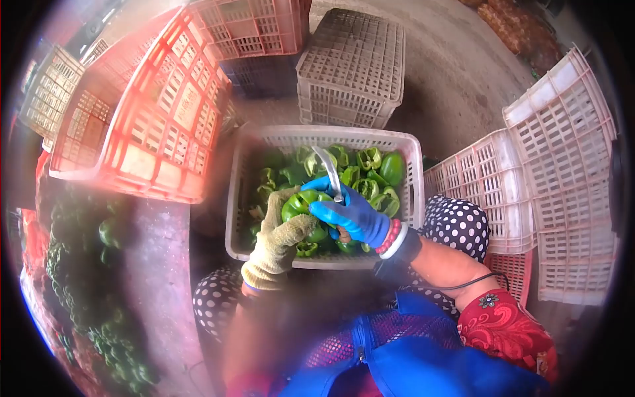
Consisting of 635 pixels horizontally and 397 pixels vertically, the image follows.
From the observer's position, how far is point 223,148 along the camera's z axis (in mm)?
581

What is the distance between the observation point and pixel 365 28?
2.004 feet

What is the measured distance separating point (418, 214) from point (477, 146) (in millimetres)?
247

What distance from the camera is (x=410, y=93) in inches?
33.94

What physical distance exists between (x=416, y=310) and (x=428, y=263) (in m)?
0.08

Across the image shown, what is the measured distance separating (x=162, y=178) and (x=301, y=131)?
0.36 metres

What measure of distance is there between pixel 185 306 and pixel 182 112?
446 mm

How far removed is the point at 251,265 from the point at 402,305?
10.06 inches

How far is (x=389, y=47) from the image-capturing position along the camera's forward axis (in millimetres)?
583

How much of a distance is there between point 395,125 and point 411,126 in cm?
8.0

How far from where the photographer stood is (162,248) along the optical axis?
39.1cm

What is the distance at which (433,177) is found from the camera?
64.8cm

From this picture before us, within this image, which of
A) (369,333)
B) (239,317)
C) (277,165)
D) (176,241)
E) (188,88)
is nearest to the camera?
(369,333)

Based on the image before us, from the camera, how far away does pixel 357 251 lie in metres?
0.56

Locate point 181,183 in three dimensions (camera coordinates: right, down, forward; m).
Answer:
(-0.252, -0.005, 0.324)

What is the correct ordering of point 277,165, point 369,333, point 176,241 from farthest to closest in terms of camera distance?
point 277,165 → point 176,241 → point 369,333

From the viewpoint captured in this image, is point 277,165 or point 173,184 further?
point 277,165

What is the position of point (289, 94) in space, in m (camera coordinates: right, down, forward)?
(-0.116, -0.413, 0.846)

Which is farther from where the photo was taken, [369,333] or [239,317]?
[239,317]

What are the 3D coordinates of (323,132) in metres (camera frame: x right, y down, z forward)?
(0.019, -0.141, 0.521)

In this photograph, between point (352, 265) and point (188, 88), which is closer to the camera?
point (188, 88)

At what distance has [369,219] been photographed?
0.29m

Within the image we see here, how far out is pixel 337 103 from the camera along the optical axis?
2.068 ft
